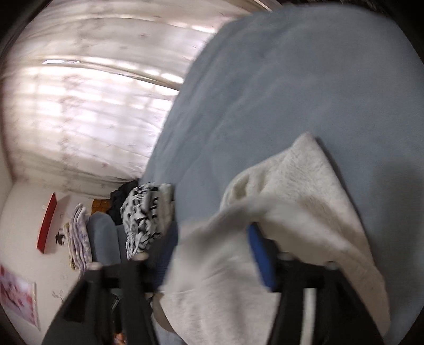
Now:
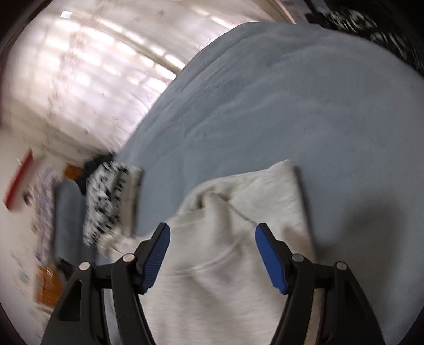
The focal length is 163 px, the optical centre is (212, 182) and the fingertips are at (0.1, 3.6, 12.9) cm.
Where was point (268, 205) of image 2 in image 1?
[303, 175]
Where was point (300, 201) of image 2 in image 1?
[328, 163]
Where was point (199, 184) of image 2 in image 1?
[233, 178]
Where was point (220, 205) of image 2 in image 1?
[259, 190]
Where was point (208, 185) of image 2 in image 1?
[242, 176]
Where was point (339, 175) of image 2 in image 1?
[354, 132]
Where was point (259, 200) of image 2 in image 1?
[294, 173]
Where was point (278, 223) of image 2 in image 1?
[315, 189]
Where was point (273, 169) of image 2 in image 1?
[298, 142]
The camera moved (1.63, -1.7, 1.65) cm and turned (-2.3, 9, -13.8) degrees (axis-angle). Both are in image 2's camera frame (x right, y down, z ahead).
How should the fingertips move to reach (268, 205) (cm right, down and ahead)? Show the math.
Match in image 1: (303, 175)
Lens distortion: too large to triangulate
Depth ≈ 16.4 cm
Right of the camera ≈ 5.9 cm
Down from the camera ≈ 2.4 cm
Offset = (right, down, depth) - fingertips = (5.9, 2.4, 16.4) - (0.1, 3.6, 12.9) = (5.8, -1.2, 3.5) cm
Between the fingers? no
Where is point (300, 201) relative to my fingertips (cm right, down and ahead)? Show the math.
Match in image 1: (328, 163)
Lens distortion: significant, but it mostly cancels in the depth
With the camera's turn undone = (328, 163) rotated by (2.3, -9, 13.8) degrees = (295, 181)
Shift in y = 181 - 201 = -20 px
Pixels from centre = 181 - 182 = -1 px
Depth = (focal length · move down - pixels from centre · move ahead) / shift = (163 · (-1.7) - (-1) · 1.65) / (-20) = (-277.1 - (-1.65)) / (-20) = -275.45 / (-20) = 13.8 cm
Right of the camera ≈ 8.3 cm
Down from the camera ≈ 1.8 cm
Offset = (right, down, depth) - fingertips = (8.3, 1.8, 13.8) - (0.1, 3.6, 12.9) = (8.2, -1.8, 0.9) cm
Between the fingers? no
